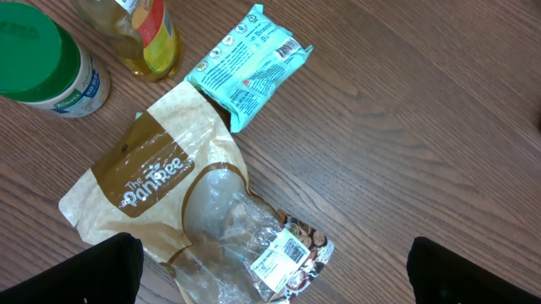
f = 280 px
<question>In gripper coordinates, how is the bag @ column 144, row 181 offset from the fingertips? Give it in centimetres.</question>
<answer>Measured from the fingertips in the gripper frame, the bag @ column 144, row 181 lies 10.4 centimetres left, 4.8 centimetres down and 12.0 centimetres forward.</answer>
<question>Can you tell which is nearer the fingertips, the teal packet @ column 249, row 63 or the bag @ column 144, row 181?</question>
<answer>Out of the teal packet @ column 249, row 63 and the bag @ column 144, row 181, the TCP is closer to the bag.</answer>
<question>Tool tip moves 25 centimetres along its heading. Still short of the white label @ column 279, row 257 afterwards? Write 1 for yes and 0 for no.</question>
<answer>0</answer>
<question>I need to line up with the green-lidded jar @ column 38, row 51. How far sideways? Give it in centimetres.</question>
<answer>The TCP must translate sideways to align with the green-lidded jar @ column 38, row 51, by 16.2 centimetres left.</answer>
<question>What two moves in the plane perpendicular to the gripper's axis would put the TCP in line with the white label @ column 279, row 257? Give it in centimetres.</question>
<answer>To center the white label @ column 279, row 257 on the tool axis, the gripper moves 0.8 centimetres right and 12.7 centimetres down.</answer>
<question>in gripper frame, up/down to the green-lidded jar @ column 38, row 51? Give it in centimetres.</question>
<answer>Viewed through the wrist-mounted camera, the green-lidded jar @ column 38, row 51 is displaced vertically from the gripper's boresight by 5.2 centimetres up.</answer>
